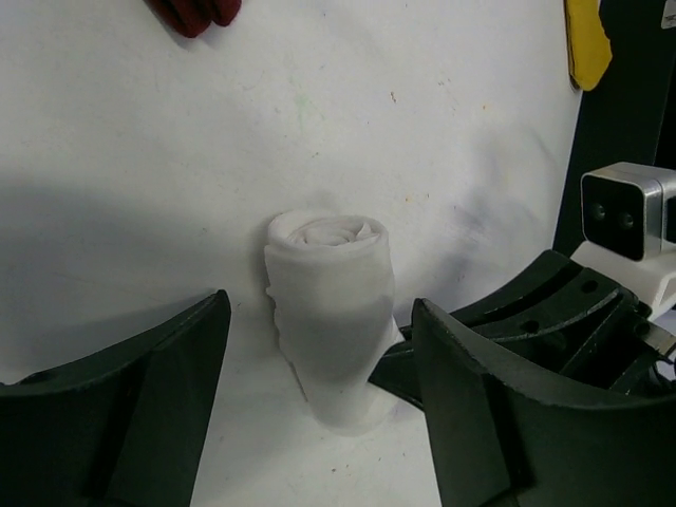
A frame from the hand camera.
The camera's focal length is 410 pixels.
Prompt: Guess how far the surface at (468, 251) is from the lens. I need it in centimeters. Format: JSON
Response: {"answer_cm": 30.2}

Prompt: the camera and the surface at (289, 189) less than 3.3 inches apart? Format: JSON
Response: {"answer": false}

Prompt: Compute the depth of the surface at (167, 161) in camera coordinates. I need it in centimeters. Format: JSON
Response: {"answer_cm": 13.4}

